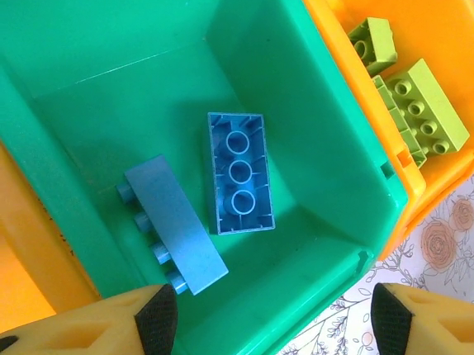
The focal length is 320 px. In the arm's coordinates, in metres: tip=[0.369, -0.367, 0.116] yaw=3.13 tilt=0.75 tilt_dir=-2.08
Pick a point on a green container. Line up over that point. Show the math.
Green container: pixel (124, 49)
Going straight down, the gripper lands at: (222, 280)
Error right in the picture: about -0.048 m
Error up in the picture: about 0.113 m
Picture right, in the arm's axes = (cos(yaw), sin(yaw)) = (cos(3.13), sin(3.13)) = (-1.000, 0.012)
Picture up, in the arm's axes = (-sin(yaw), cos(yaw)) = (-0.012, -1.000)
Move = error right * picture right + error up * picture up = -0.048 * (-1.000, 0.012) + 0.113 * (-0.012, -1.000) = (0.047, -0.114) m
Goal = tip + move = (0.369, -0.367) + (0.047, -0.114) = (0.416, -0.481) m
Distance to move = sqrt(0.047^2 + (-0.114)^2) = 0.123 m
Lined up to begin with (within 0.02 m)? 0.123 >= 0.02, so no
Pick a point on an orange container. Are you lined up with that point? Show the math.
Orange container: pixel (462, 32)
Going straight down, the gripper lands at: (222, 280)
Error right in the picture: about 0.132 m
Error up in the picture: about 0.136 m
Picture right, in the arm's axes = (cos(yaw), sin(yaw)) = (cos(3.13), sin(3.13)) = (-1.000, 0.012)
Picture up, in the arm's axes = (-sin(yaw), cos(yaw)) = (-0.012, -1.000)
Move = error right * picture right + error up * picture up = 0.132 * (-1.000, 0.012) + 0.136 * (-0.012, -1.000) = (-0.134, -0.134) m
Goal = tip + move = (0.369, -0.367) + (-0.134, -0.134) = (0.235, -0.501) m
Distance to move = sqrt((-0.134)^2 + (-0.134)^2) = 0.190 m
Lined up (within 0.02 m)? 0.190 >= 0.02, so no
